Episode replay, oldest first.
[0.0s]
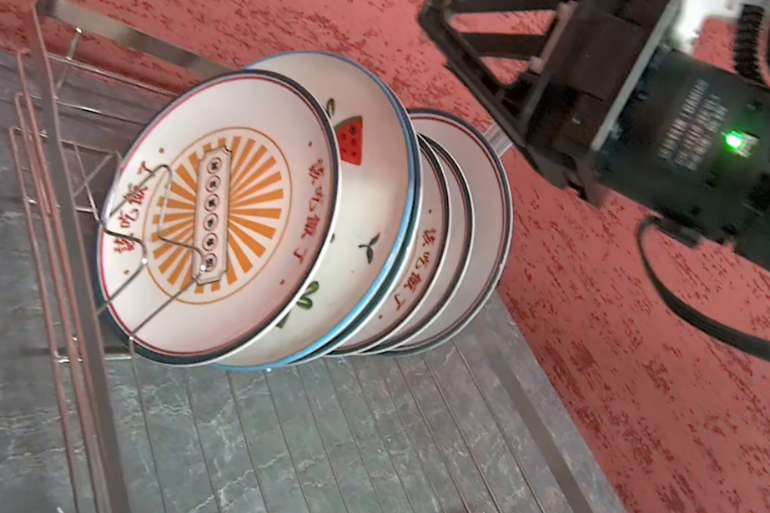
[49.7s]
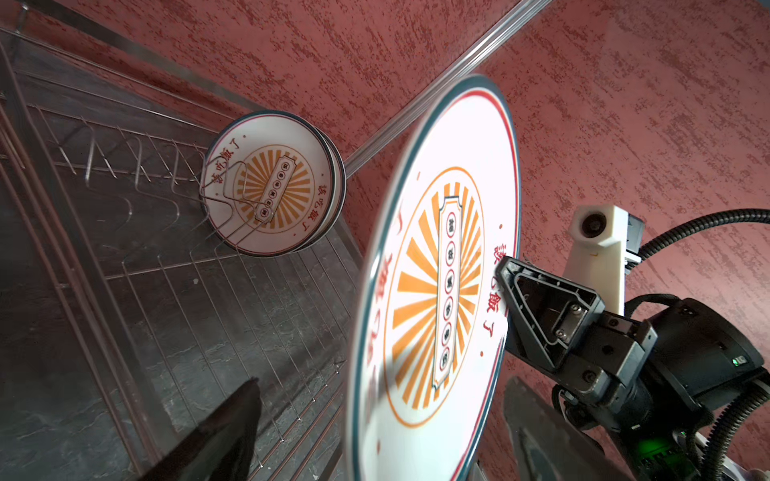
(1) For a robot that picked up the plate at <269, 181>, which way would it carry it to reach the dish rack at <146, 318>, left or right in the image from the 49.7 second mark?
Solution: Left
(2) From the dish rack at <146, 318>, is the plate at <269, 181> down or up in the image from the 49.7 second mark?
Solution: Up
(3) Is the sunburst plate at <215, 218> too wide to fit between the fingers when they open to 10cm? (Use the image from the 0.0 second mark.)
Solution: Yes
